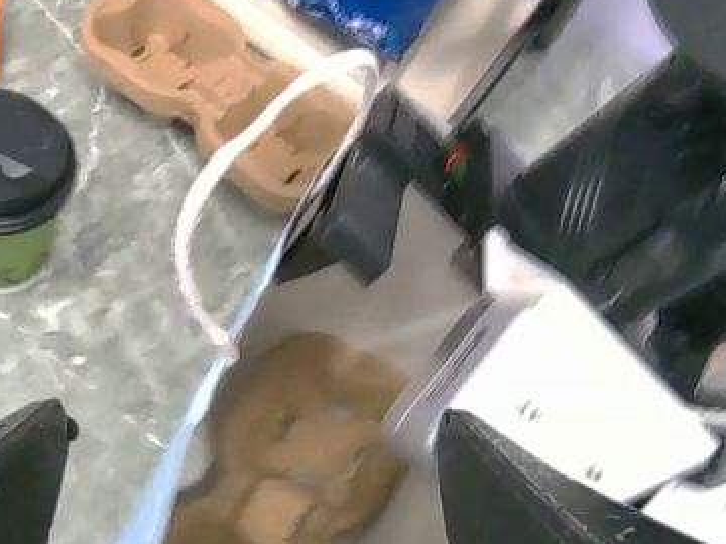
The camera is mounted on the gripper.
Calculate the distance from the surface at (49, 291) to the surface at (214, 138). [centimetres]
Around 15.1 cm.
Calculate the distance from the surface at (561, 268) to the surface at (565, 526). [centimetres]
Around 13.8 cm.
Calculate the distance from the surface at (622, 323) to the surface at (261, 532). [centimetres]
Around 27.7 cm.
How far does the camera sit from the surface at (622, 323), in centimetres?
Around 22.2 cm.
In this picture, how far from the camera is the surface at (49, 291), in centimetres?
Around 50.4 cm.
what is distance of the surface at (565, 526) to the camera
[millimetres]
Around 91 mm.
